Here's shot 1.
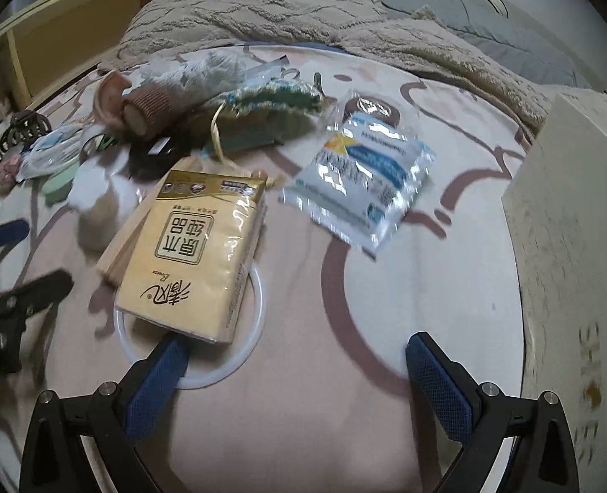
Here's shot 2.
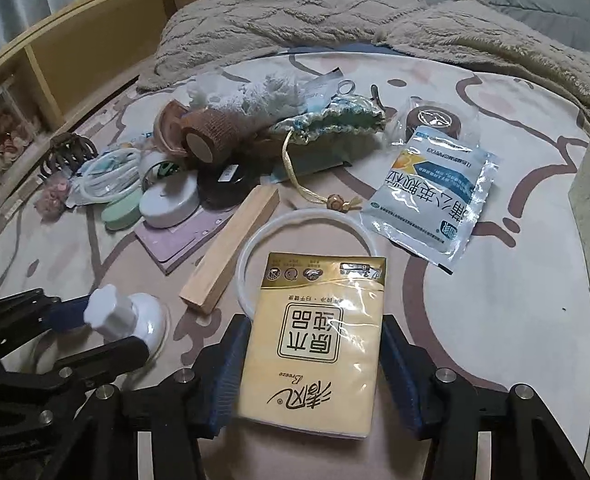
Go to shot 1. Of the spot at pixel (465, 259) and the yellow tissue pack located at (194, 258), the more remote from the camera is the spot at pixel (465, 259).
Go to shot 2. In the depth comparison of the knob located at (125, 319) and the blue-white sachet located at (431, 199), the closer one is the knob.
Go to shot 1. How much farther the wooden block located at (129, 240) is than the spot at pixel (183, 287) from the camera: 2.5 cm.
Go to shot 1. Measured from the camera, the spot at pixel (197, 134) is 17.4 cm away.
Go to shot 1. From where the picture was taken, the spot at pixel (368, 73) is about 28.2 cm away.
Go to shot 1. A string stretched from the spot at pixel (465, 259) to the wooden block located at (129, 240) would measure 19.1 cm.
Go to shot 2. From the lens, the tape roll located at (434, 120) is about 19.0 cm away.
